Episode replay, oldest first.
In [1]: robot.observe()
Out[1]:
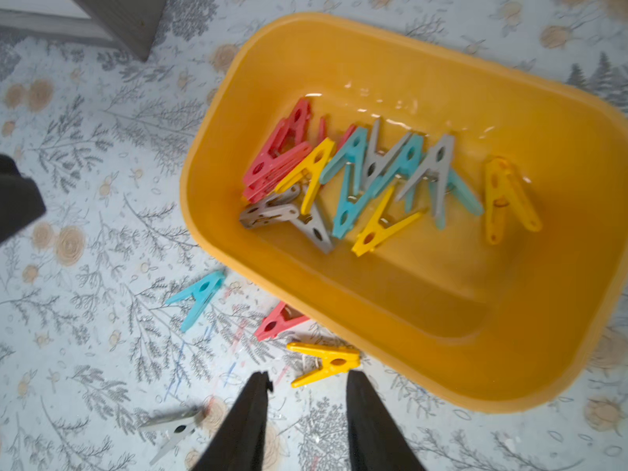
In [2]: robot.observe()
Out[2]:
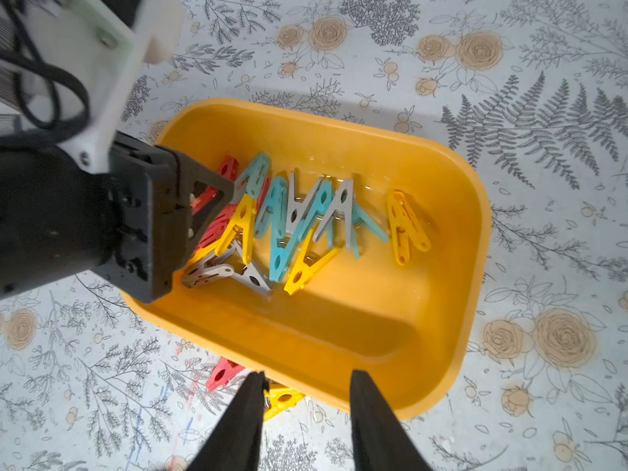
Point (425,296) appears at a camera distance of 8.5 inches.
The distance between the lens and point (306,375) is 6.6 inches.
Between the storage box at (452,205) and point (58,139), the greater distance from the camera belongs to the storage box at (452,205).
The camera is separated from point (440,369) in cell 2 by 6.2 inches.
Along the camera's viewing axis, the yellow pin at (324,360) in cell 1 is 7.9 inches out.
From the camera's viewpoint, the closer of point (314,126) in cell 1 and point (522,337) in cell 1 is point (522,337) in cell 1.
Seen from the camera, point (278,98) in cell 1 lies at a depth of 9.0 inches.
